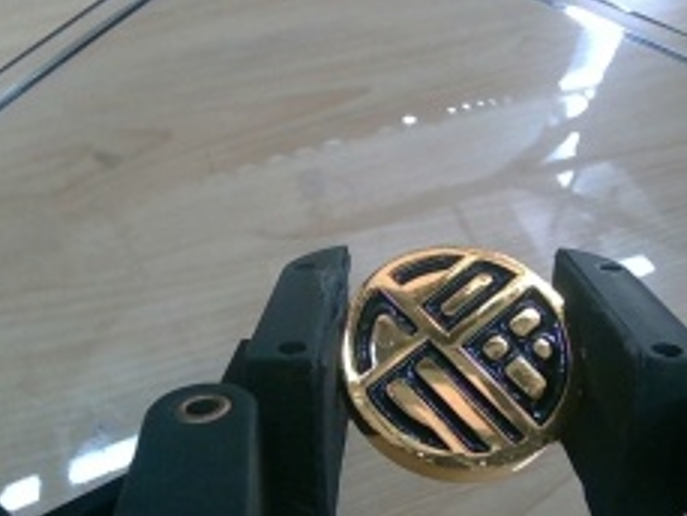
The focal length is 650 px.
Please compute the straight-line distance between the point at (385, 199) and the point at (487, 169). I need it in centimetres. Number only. 3.8
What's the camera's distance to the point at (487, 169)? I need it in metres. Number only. 0.220
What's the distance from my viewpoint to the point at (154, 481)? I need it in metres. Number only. 0.061
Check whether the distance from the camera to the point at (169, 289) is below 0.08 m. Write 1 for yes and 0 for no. 0
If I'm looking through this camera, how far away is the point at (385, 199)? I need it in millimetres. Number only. 212
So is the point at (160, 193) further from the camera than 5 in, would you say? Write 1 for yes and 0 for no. 1
